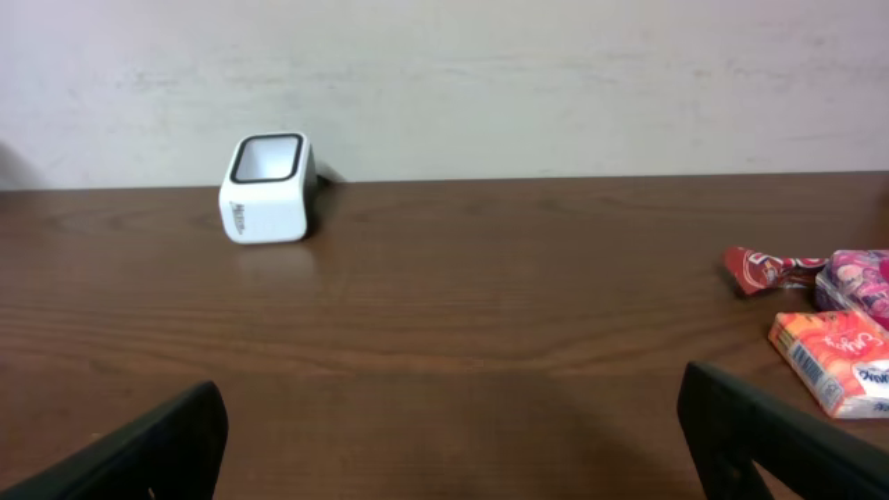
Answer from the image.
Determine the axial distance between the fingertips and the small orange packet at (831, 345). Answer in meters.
The small orange packet at (831, 345): 0.168 m.
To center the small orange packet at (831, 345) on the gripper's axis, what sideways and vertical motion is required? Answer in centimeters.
Move 25.3 cm to the right and 10.7 cm down.
